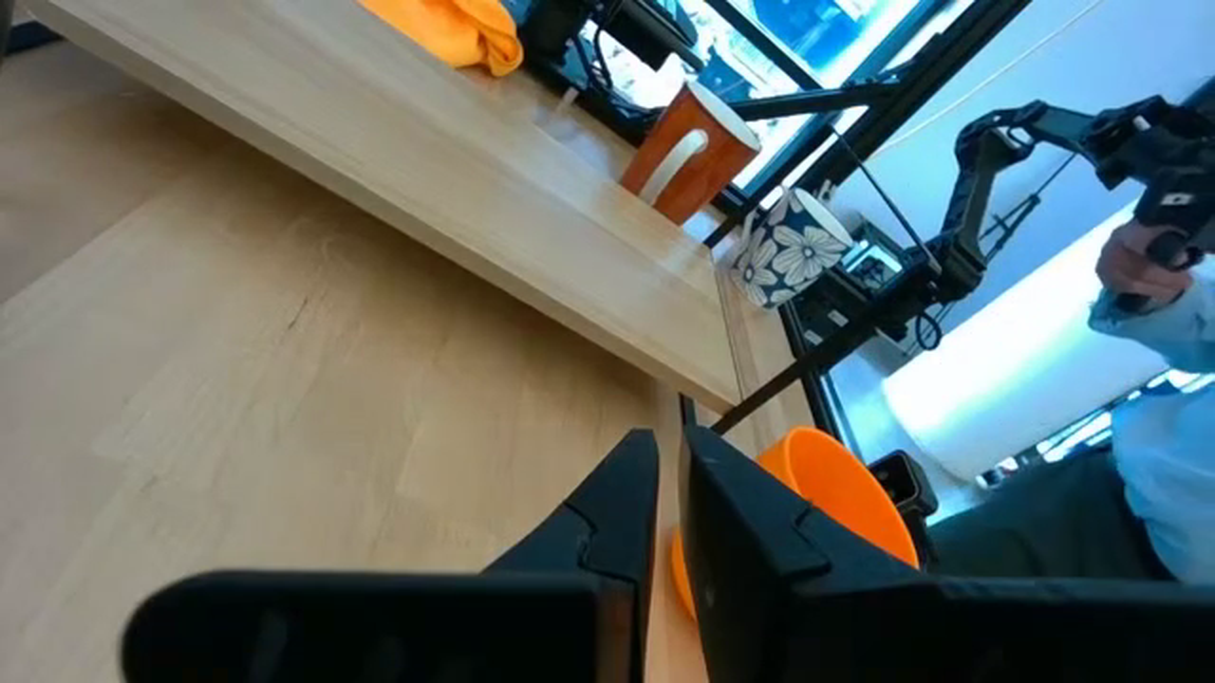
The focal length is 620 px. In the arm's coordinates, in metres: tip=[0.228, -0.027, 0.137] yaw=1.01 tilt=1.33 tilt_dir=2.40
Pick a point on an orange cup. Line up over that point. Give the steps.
Orange cup: at (836, 494)
Where the gripper would land: below the picture
Gap right in the picture ~ 0.184 m
Gap up in the picture ~ 0.131 m
Picture right, in the arm's axes = (cos(yaw), sin(yaw)) = (cos(1.01), sin(1.01)) = (0.532, 0.847)
Picture up, in the arm's axes = (-sin(yaw), cos(yaw)) = (-0.847, 0.532)
Move = gap right * picture right + gap up * picture up = 0.184 * (0.532, 0.847) + 0.131 * (-0.847, 0.532) = (-0.013, 0.226) m
Goal = tip + move = (0.228, -0.027) + (-0.013, 0.226) = (0.215, 0.199) m
Distance to move = sqrt((-0.013)**2 + 0.226**2) = 0.226 m
Lined up to begin with (within 0.02 m)? 0.226 >= 0.02, so no
